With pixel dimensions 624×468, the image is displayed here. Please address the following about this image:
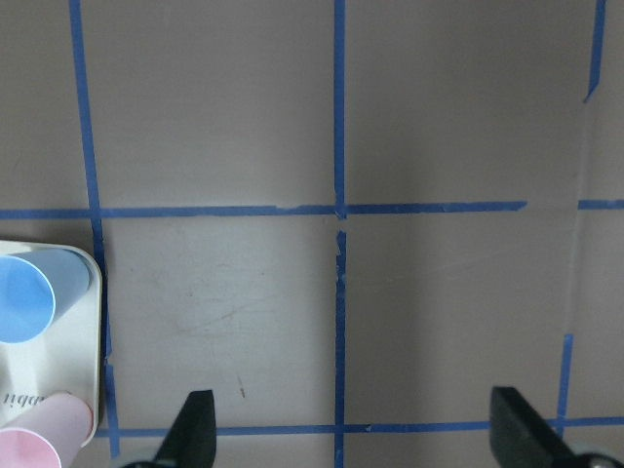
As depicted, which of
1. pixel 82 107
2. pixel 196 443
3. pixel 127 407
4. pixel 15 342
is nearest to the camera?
pixel 196 443

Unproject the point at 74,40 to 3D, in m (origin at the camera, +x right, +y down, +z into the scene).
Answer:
(-0.221, -0.180, 0.415)

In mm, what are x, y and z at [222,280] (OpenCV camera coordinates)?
(-93, 45, 457)

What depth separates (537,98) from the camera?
17.05 inches

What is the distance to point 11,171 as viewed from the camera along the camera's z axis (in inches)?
17.13

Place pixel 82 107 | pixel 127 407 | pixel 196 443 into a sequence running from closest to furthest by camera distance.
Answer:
1. pixel 196 443
2. pixel 82 107
3. pixel 127 407

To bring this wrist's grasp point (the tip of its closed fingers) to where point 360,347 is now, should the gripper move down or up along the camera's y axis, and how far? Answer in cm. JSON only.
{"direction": "down", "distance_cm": 6.0}

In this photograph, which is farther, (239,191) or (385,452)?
(385,452)

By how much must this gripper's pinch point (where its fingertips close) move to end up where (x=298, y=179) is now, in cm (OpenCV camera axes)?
(-2.8, -11.2, 28.1)

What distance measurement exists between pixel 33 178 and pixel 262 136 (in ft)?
0.74

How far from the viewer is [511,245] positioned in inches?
18.01

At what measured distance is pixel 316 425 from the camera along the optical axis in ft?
1.60

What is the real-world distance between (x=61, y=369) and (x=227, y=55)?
359 mm

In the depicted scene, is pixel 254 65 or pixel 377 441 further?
pixel 377 441

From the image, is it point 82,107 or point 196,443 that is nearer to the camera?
point 196,443

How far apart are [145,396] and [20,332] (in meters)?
0.14

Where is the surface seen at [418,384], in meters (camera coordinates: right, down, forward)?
(0.111, 0.159, 0.482)

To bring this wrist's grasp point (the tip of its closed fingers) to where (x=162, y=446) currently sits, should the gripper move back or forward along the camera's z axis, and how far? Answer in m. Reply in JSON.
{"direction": "back", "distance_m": 0.046}

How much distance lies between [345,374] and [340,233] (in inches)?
5.98

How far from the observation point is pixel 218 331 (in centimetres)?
46.7

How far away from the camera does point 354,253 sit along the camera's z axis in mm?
455

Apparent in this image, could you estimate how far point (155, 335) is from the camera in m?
0.47

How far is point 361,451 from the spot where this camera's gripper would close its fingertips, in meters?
0.38

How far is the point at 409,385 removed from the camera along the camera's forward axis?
482 mm

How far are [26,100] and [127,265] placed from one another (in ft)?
0.59

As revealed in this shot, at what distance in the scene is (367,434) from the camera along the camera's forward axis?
0.49 m

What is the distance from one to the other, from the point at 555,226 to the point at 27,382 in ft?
1.86
